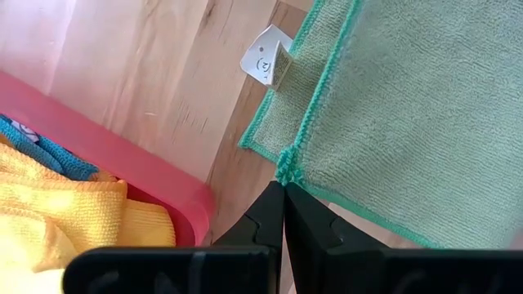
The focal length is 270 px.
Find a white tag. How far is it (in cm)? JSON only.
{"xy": [268, 59], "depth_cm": 18.2}
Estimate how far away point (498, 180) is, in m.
0.178
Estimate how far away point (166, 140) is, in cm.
19.7
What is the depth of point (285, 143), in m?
0.189
